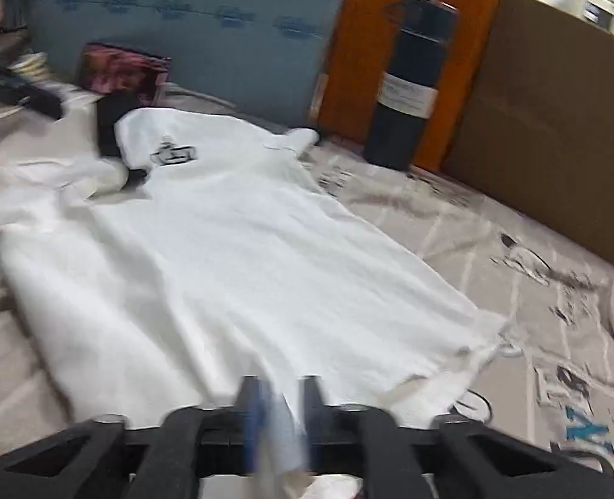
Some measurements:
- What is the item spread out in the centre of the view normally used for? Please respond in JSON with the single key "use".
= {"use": "being worn as clothing"}
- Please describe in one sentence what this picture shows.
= A white garment with dark trim is spread over a printed cloth, with a dark cylindrical object standing behind it and black gripper parts visible along the lower edge.
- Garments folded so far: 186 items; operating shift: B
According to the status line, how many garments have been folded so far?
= So far, 186 items have been folded.
- In the actual world, the shirt near (232, 238) is how far from pixel (487, 247) (centimeters)? A rough figure will do. Leave out the unit.
= 24
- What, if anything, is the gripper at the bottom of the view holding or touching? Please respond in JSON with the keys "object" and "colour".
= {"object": "fabric of a garment", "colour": "white"}
